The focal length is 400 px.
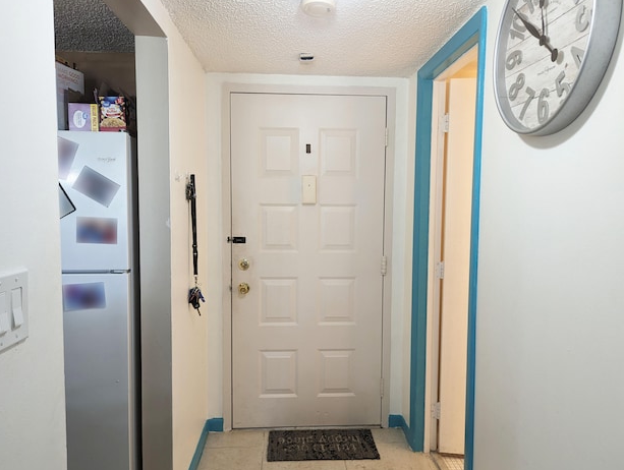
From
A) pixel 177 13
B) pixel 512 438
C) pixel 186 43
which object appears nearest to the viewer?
pixel 512 438

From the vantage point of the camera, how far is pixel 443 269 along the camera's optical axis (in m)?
2.25

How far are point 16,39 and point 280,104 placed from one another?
5.90 feet

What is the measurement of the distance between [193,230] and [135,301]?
449 millimetres

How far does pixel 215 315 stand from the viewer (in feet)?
8.21

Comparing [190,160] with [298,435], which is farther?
[298,435]

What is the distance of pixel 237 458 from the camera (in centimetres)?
230

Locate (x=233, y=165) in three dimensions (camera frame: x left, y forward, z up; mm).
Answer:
(473, 2442, 421)

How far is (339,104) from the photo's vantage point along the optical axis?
2454 mm

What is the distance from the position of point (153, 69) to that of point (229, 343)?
162cm

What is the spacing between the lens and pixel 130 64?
2.14m

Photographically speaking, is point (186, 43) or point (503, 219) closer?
point (503, 219)

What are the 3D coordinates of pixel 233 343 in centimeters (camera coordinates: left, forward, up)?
(49, 253, -68)

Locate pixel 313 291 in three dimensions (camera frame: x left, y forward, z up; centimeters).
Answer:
(-1, 254, -35)

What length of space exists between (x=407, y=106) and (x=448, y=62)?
529 mm

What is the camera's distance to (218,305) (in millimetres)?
2504

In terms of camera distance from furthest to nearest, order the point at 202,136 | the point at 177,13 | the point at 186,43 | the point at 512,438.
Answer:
the point at 202,136, the point at 186,43, the point at 177,13, the point at 512,438

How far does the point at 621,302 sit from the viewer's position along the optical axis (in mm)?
892

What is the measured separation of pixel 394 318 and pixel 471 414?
1.00 metres

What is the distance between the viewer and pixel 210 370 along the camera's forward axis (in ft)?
8.27

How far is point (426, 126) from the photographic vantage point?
2247mm

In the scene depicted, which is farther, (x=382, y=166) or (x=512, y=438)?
(x=382, y=166)

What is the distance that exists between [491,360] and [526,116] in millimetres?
853
